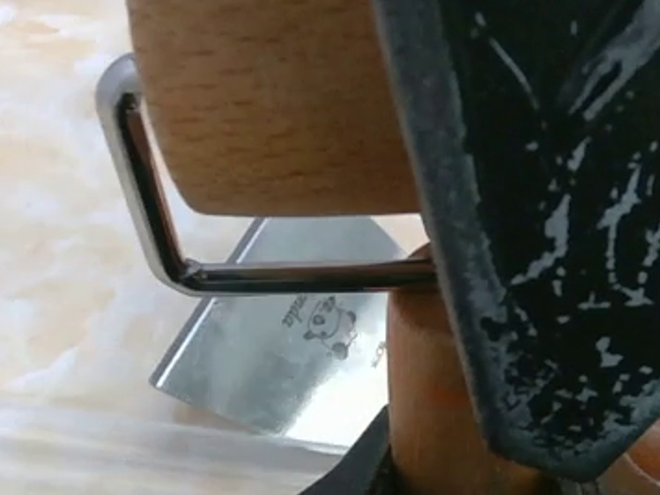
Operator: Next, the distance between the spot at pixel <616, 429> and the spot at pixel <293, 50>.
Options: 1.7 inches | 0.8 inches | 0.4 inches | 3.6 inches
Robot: 1.7 inches
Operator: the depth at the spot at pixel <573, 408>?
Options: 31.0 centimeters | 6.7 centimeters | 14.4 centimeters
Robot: 6.7 centimeters
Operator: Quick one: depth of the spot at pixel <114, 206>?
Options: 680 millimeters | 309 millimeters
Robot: 309 millimeters
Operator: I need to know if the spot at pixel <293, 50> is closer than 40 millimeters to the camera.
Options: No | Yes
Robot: No
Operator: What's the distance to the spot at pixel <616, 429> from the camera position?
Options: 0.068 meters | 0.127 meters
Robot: 0.068 meters
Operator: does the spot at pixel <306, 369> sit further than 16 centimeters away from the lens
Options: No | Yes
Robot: Yes
